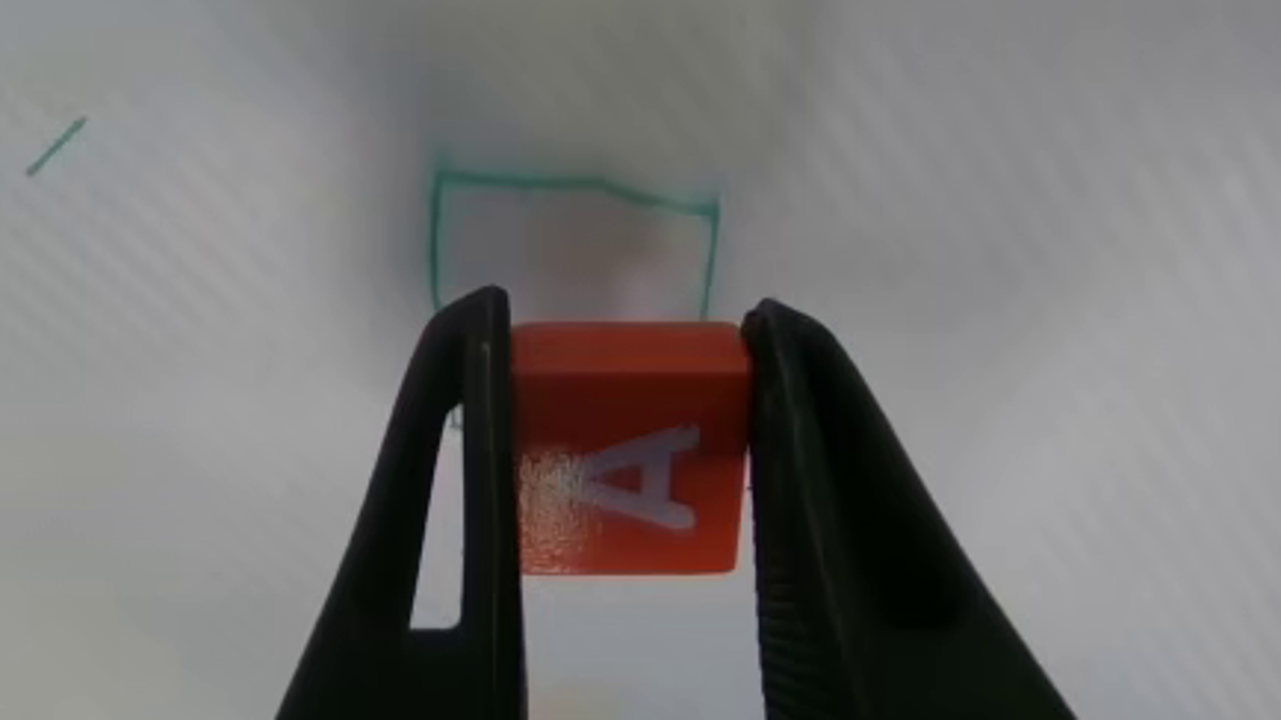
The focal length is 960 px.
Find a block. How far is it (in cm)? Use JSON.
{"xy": [627, 388], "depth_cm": 11.0}
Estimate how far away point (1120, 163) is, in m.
0.131
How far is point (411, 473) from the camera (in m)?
0.095
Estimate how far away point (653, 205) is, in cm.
13.4
